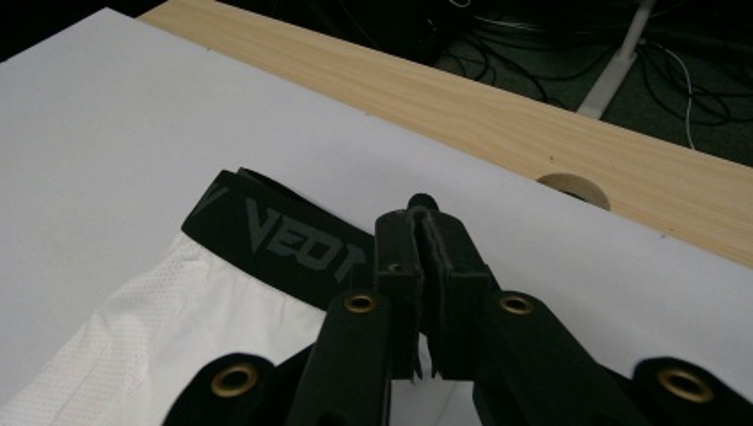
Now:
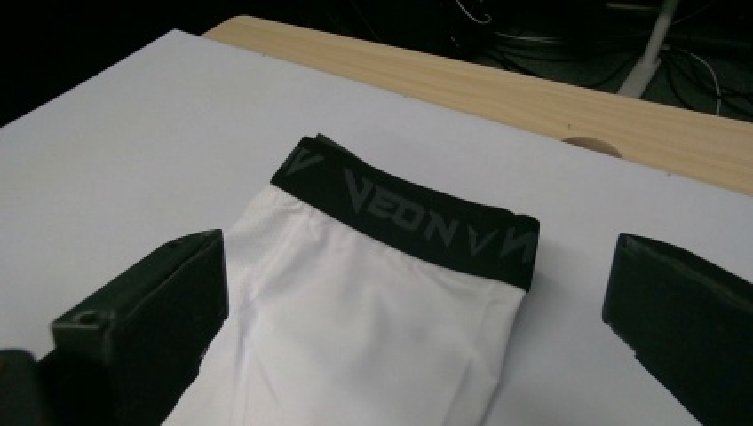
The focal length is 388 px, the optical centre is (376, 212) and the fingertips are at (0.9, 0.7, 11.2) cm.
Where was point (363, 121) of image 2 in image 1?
[315, 143]
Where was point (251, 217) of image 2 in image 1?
[149, 269]
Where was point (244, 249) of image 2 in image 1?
[138, 309]
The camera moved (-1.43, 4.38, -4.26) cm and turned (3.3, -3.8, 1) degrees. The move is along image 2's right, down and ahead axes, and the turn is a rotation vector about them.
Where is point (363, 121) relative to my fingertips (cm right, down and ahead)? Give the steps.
Same point in image 1: (315, 143)
Lens distortion: small
With the camera's turn undone = (315, 143) rotated by (-3.3, 3.8, -1) degrees = (341, 167)
Disparity in y = 167 - 121 = 46 px
Pixels from centre = 167 - 212 = -45 px
Depth = (focal length * move down - pixels from centre * move ahead) / disparity = (388 * 4.38 - (-45) * (-4.26)) / 46 = (1699.44 - 191.7) / 46 = 1507.74 / 46 = 32.8 cm
Right of the camera = (x - centre x) * depth / focal length = (363 - 376) * 32.8 / 388 = -1.1 cm
Down from the camera = (y - centre y) * depth / focal length = (121 - 212) * 32.8 / 388 = -7.7 cm
Offset = (right, down, depth) - fingertips = (-1.1, -7.7, 32.8) - (0.9, 0.7, 11.2) = (-2.0, -8.4, 21.6) cm
Is that point where the fingertips would close? no
